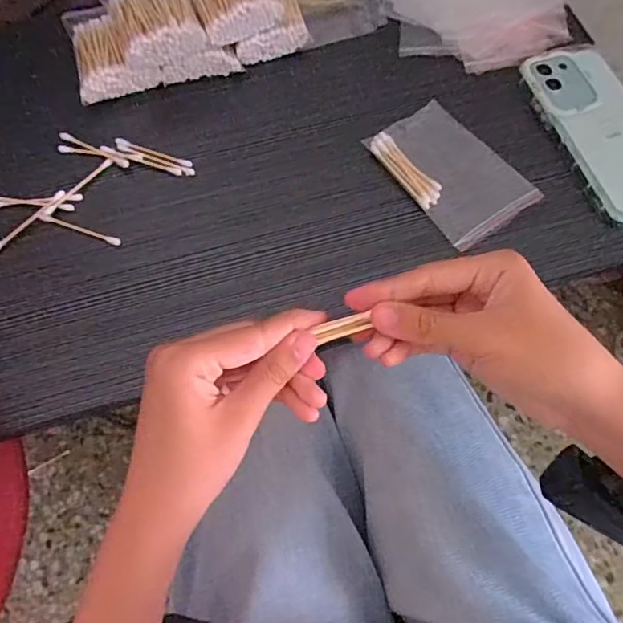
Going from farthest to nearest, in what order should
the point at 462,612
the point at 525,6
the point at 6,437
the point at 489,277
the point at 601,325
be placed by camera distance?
1. the point at 601,325
2. the point at 525,6
3. the point at 6,437
4. the point at 462,612
5. the point at 489,277

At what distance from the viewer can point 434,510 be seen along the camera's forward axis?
13.97 inches

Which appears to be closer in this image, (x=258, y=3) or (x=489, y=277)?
(x=489, y=277)

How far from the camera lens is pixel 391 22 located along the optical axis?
0.471 metres

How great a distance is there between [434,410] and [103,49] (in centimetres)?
39.6

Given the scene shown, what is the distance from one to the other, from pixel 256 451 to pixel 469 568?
0.158 meters

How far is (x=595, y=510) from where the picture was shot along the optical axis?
301mm

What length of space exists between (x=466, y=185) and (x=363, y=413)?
0.194 m

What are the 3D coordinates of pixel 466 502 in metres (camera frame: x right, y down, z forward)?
(0.104, 0.129, 0.354)

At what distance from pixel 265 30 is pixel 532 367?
0.357 m

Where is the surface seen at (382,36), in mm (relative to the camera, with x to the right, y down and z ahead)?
(64, -249, 477)

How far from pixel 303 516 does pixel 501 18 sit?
1.453 ft

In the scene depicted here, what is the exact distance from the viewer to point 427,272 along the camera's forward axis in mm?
268

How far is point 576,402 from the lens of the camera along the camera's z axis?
24.5cm

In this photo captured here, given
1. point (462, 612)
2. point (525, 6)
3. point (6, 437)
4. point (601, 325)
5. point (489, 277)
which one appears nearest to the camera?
point (489, 277)

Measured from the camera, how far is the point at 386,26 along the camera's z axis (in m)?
0.473

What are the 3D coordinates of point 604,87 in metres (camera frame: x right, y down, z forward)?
(0.240, -0.184, 0.432)

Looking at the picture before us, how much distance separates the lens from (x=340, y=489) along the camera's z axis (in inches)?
15.41

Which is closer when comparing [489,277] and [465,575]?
[489,277]

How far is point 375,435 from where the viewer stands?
0.379 metres

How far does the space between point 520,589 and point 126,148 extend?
431 mm

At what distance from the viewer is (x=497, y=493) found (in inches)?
14.26

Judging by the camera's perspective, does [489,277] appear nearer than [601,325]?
Yes
